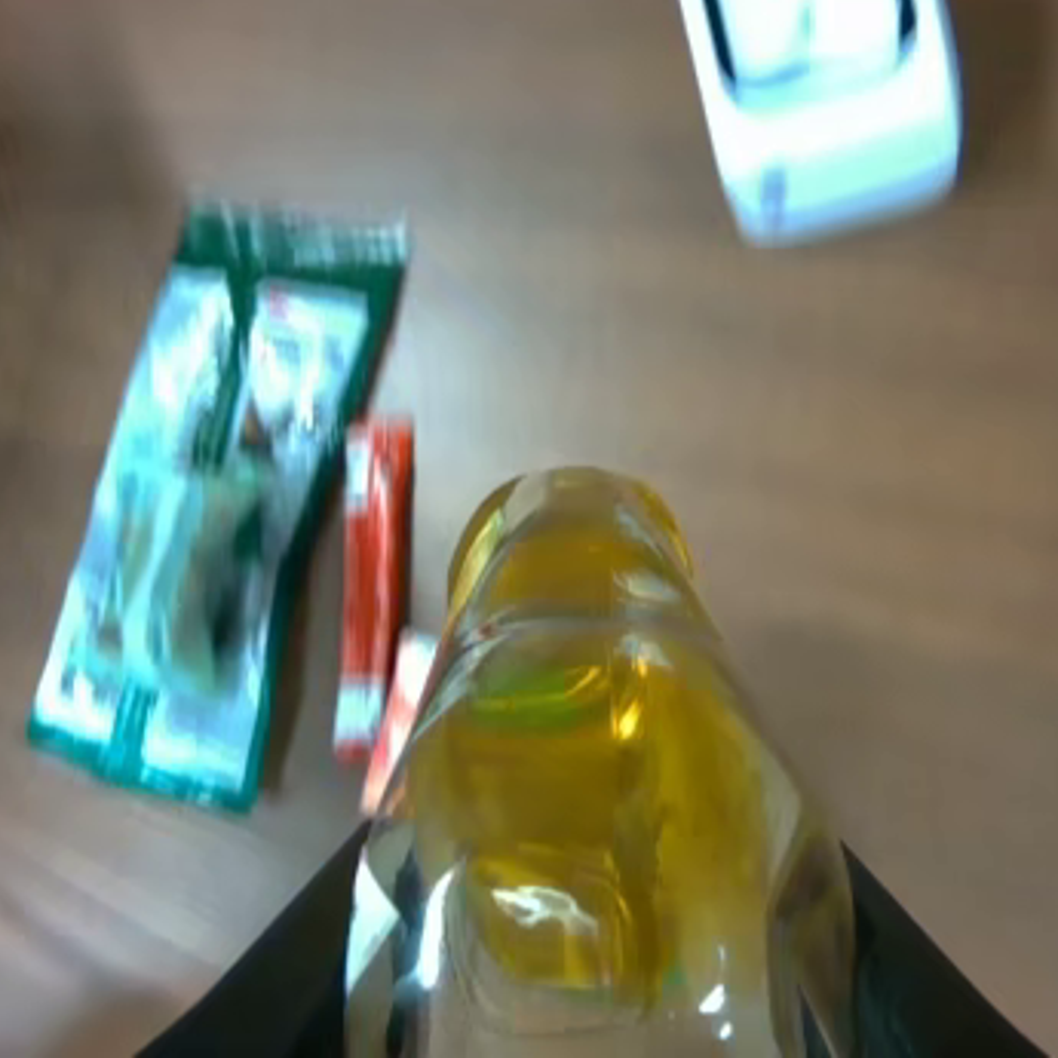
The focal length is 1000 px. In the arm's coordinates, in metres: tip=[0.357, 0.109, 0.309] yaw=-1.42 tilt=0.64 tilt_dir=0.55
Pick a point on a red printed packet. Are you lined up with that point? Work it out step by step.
Red printed packet: at (378, 440)
Spot straight below the gripper: (831, 711)
Error right in the image ≈ -0.207 m
Error up in the image ≈ 0.122 m
Image right, in the arm's axes = (cos(yaw), sin(yaw)) = (cos(-1.42), sin(-1.42)) = (0.150, -0.989)
Image up, in the arm's axes = (-sin(yaw), cos(yaw)) = (0.989, 0.150)
Move = error right × image right + error up × image up = -0.207 × (0.150, -0.989) + 0.122 × (0.989, 0.150) = (0.090, 0.223) m
Goal = tip + move = (0.357, 0.109) + (0.090, 0.223) = (0.447, 0.332) m
Length of the move = √(0.090² + 0.223²) = 0.240 m
Lined up (within 0.02 m)? 0.240 ≥ 0.02, so no
